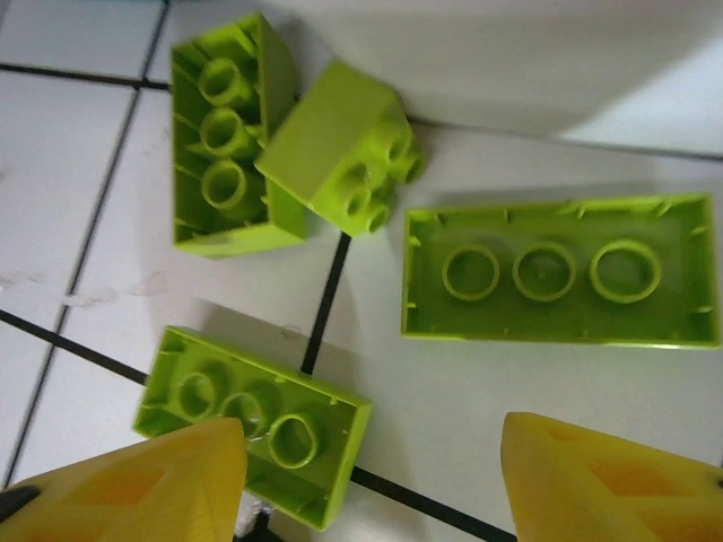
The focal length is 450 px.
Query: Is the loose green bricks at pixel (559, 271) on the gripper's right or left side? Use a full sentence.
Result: To line up with the loose green bricks at pixel (559, 271), the gripper must shift right.
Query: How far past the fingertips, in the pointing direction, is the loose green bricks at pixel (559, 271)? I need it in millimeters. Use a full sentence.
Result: To be level with the loose green bricks at pixel (559, 271), the gripper must still advance 22 millimeters.
